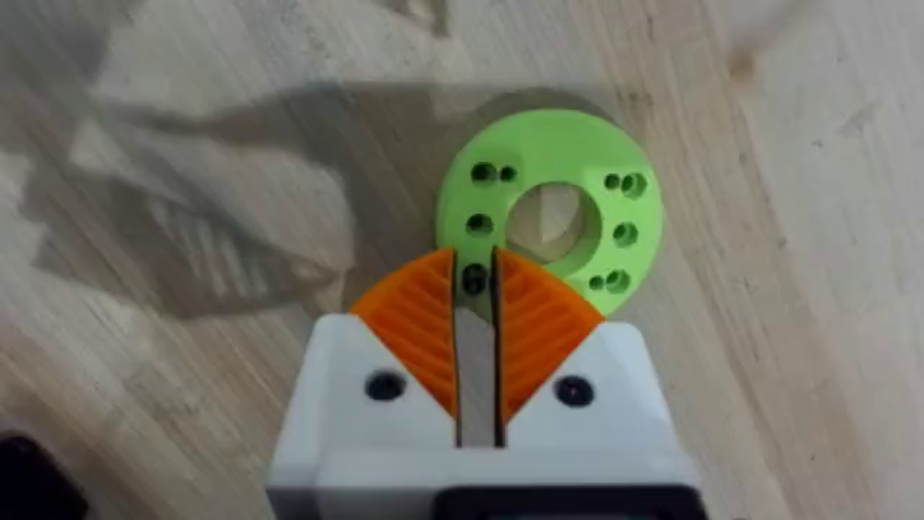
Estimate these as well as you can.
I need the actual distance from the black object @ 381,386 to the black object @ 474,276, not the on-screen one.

Straight line: 6.4 centimetres.

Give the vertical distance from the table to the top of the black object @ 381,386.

It reaches 10.5 centimetres.

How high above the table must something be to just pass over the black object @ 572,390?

Its top is 11.6 centimetres up.

